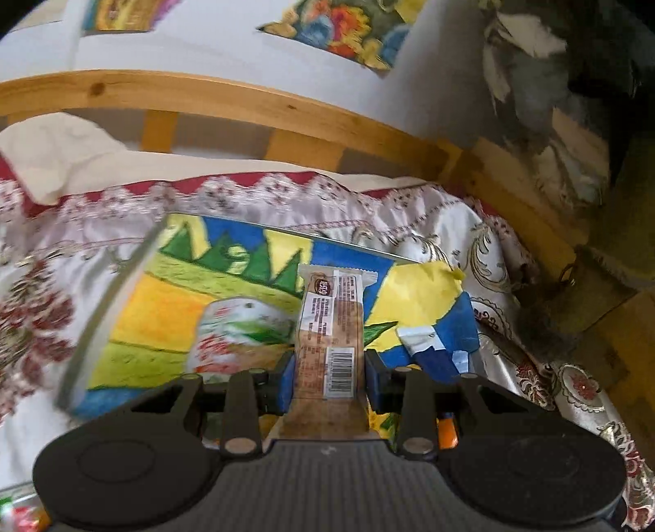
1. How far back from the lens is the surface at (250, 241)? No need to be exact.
The surface at (250, 241) lies at roughly 33 cm from the camera.
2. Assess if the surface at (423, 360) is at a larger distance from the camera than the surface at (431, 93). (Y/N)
N
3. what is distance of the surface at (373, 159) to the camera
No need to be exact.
The image puts the surface at (373, 159) at a depth of 48 cm.
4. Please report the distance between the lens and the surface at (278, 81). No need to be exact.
The scene depth at the surface at (278, 81) is 40 cm.
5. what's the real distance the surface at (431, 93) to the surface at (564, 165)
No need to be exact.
Measured in 3D, the distance from the surface at (431, 93) to the surface at (564, 165) is 29 cm.
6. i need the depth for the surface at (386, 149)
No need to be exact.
Looking through the camera, the surface at (386, 149) is about 47 cm away.
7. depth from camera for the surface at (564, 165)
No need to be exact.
The estimated depth of the surface at (564, 165) from the camera is 30 cm.
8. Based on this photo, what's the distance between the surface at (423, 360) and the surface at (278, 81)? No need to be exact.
Between the surface at (423, 360) and the surface at (278, 81), the distance is 44 cm.
